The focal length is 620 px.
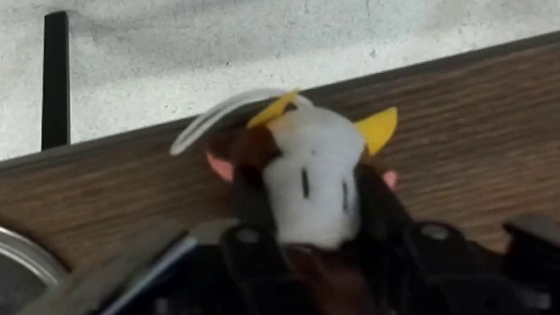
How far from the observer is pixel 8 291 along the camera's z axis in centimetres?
19.2

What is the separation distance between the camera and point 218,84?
924 mm

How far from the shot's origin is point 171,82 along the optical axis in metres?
0.91

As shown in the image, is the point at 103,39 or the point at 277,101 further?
the point at 103,39

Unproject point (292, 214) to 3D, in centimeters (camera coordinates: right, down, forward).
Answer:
(0.3, 1.4, 15.3)

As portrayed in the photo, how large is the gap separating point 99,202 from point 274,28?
74.8 centimetres

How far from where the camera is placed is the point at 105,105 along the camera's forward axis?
908mm

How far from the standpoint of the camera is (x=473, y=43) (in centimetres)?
95.6

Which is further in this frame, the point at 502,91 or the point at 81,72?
the point at 81,72

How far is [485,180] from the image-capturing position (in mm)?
208

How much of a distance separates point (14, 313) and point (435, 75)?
14.6 cm

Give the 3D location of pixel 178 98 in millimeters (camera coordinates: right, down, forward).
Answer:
(-153, -88, 921)

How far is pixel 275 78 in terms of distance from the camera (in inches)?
36.62

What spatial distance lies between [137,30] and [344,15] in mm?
304

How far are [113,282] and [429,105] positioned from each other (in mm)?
122

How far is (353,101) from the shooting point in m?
0.20

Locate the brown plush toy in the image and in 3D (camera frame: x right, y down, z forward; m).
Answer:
(314,196), at (0.008, 0.010, 0.155)

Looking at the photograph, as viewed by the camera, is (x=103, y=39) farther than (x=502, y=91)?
Yes
